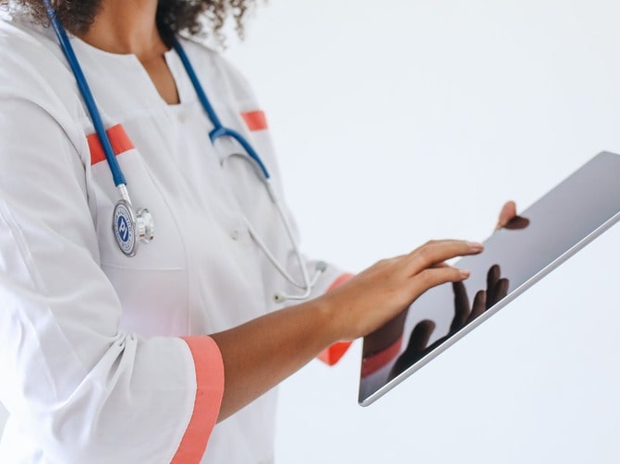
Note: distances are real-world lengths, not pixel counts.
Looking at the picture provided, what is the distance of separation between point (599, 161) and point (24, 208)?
0.63 m

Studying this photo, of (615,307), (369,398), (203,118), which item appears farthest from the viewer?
(615,307)

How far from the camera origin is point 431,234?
1.66 meters

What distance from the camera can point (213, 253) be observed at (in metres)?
0.91

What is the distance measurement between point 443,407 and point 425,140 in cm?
49

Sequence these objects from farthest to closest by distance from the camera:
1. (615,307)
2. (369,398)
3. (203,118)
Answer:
(615,307) > (203,118) > (369,398)

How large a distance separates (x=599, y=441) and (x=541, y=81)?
605 millimetres

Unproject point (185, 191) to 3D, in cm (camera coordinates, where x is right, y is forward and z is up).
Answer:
(-13, 92, 4)

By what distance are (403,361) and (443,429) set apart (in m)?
0.85

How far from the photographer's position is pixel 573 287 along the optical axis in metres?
1.50

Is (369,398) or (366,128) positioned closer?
(369,398)

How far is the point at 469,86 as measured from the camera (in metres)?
1.58

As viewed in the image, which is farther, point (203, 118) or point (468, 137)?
point (468, 137)

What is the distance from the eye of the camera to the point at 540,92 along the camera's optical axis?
4.97ft

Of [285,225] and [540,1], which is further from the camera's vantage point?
[540,1]

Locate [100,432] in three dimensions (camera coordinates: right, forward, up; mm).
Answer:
(-167, 713, -160)

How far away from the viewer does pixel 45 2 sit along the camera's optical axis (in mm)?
875

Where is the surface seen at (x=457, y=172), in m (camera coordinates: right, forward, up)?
(0.26, 1.61, 0.11)

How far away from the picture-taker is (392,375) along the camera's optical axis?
82 cm

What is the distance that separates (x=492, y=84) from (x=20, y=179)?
1028mm

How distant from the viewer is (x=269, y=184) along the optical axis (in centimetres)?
110

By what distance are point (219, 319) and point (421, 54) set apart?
0.85m

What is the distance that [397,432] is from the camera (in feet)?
5.56
